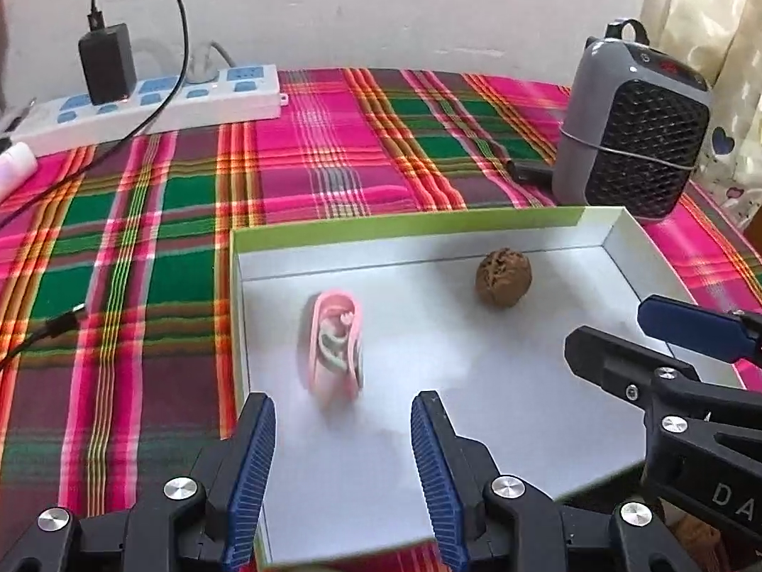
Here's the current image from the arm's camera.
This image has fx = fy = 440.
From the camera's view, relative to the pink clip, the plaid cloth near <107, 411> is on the left.
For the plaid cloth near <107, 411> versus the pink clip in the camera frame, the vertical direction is down.
